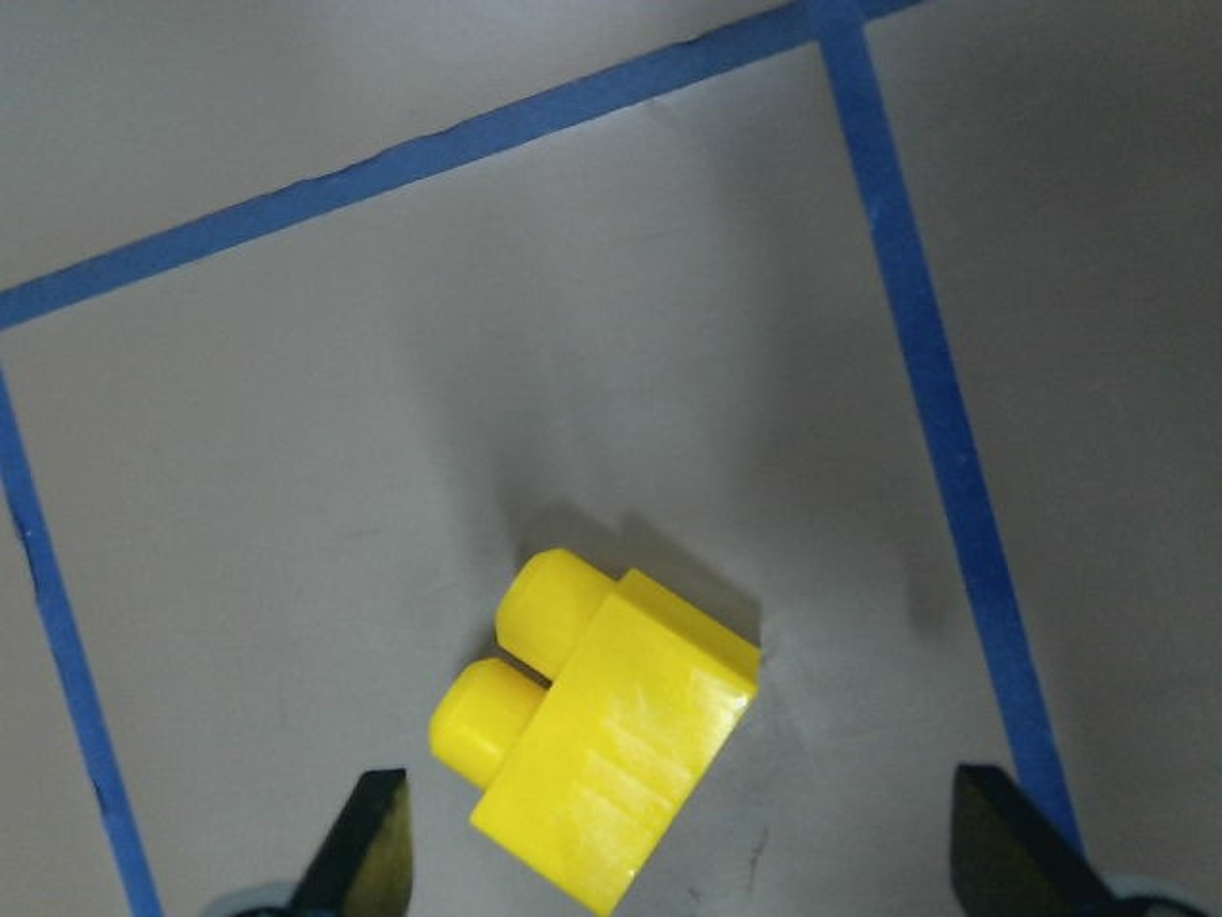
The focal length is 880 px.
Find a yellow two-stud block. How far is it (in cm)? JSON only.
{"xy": [587, 763], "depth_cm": 18.3}
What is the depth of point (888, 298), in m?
0.197
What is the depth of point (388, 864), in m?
0.132
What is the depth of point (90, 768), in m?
0.233
